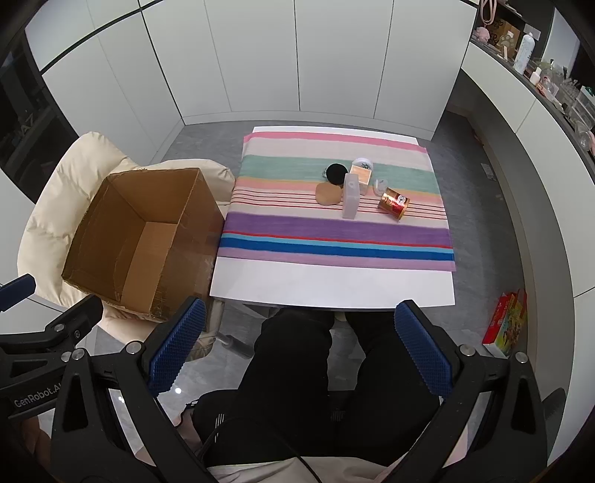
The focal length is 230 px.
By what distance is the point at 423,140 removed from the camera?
128.8 centimetres

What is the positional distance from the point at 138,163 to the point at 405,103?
64.66 inches

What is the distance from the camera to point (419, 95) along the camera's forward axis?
1018 millimetres

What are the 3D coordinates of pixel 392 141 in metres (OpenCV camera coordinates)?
(0.297, -0.296, 0.641)

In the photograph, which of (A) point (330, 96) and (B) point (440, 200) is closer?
(B) point (440, 200)

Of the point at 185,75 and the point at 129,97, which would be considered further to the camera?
the point at 185,75

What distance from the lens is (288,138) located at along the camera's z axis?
2.134ft

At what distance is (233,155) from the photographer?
1.264 m

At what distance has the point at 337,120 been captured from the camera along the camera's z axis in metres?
1.324

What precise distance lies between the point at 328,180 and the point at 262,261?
0.822ft

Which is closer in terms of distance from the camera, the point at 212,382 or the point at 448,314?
the point at 212,382

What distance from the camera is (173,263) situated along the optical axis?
1.060 ft

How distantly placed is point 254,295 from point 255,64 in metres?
1.236

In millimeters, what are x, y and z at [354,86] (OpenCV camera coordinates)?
(317, -845, 1085)

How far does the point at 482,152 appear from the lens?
126.0 centimetres

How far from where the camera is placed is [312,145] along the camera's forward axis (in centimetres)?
63.4

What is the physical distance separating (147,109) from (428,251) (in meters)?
1.581
